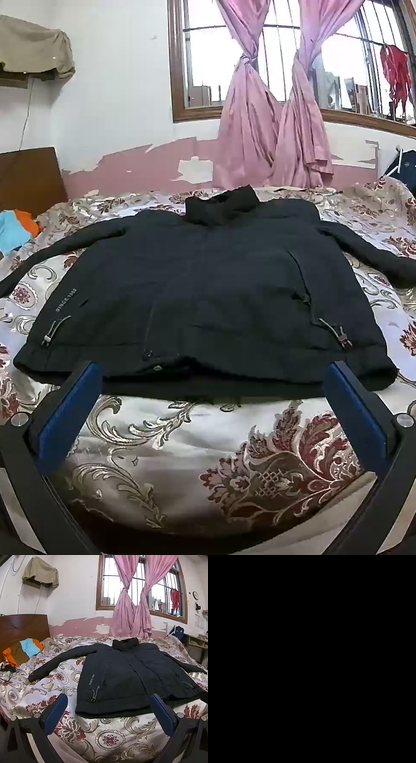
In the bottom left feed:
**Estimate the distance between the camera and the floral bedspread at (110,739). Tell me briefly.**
Roughly 18.5 cm.

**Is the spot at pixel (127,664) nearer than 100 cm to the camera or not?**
Yes

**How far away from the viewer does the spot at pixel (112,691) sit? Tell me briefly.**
Close to 28.2 cm.

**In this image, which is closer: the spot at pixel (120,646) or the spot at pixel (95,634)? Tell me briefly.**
Looks like the spot at pixel (120,646).

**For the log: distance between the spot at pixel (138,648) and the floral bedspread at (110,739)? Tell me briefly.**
Around 67.5 cm.

